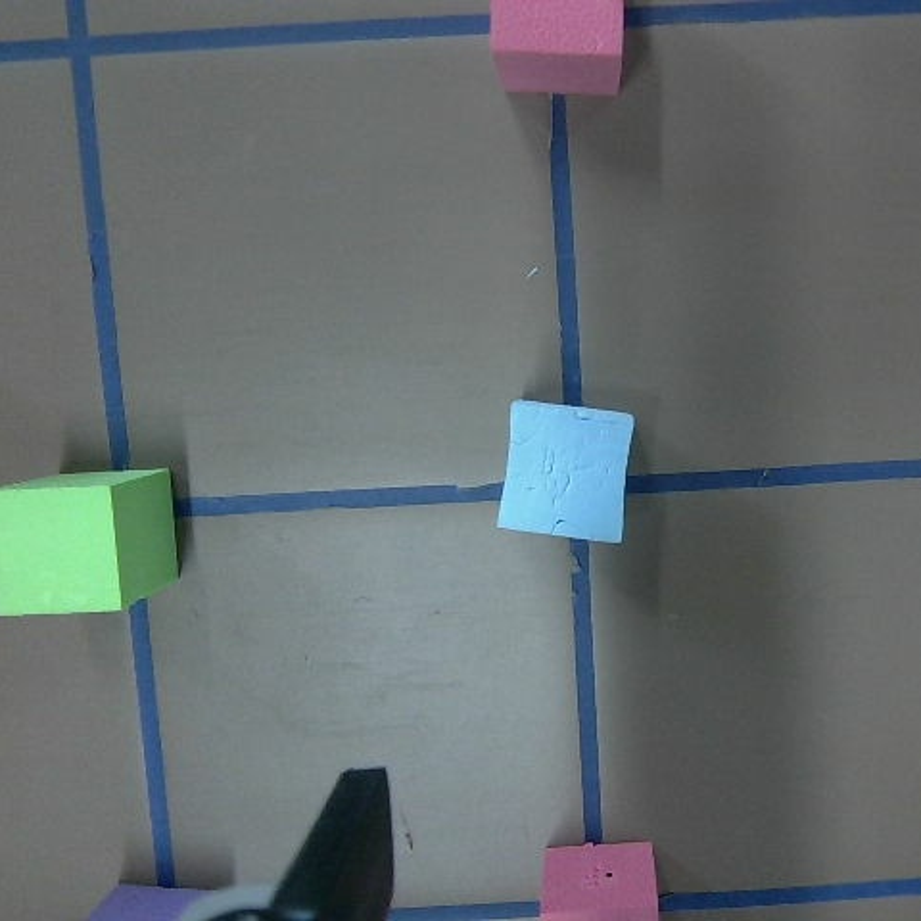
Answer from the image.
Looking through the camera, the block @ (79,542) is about 41cm away.
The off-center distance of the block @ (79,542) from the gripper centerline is 25cm to the left.
